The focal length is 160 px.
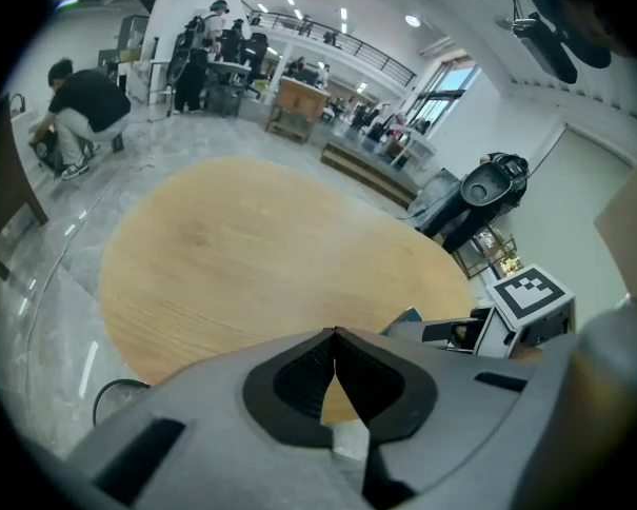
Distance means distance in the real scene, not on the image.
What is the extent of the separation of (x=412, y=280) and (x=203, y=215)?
0.43 metres

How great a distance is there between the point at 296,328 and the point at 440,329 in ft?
0.52

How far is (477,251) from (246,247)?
2183 mm

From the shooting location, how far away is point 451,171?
1.93m

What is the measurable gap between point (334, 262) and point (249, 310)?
15.4 cm

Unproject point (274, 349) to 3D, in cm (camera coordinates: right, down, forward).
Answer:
(-2.5, 5.2, 7.9)

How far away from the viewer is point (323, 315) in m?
0.21

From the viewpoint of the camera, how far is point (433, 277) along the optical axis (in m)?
0.39

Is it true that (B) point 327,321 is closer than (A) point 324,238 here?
Yes

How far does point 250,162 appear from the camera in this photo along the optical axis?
35.3 centimetres

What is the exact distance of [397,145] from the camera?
2.94m

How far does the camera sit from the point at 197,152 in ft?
3.29

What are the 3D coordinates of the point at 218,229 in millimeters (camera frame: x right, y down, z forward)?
(-150, -38, 217)

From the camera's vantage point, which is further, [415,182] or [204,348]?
[415,182]

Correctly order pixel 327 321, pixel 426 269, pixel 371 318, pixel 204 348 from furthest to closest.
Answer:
pixel 426 269 > pixel 371 318 > pixel 327 321 > pixel 204 348

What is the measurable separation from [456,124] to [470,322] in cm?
397.1

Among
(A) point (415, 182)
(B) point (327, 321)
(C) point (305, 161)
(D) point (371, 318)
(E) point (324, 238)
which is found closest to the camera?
(B) point (327, 321)

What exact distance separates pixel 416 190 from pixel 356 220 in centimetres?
274.4

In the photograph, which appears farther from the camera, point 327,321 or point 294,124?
point 294,124

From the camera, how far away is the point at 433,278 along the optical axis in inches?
15.20

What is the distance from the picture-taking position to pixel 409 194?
7.432ft

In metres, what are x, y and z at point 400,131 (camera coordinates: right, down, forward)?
(1.580, -2.436, 2.396)

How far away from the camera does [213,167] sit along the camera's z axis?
0.950ft
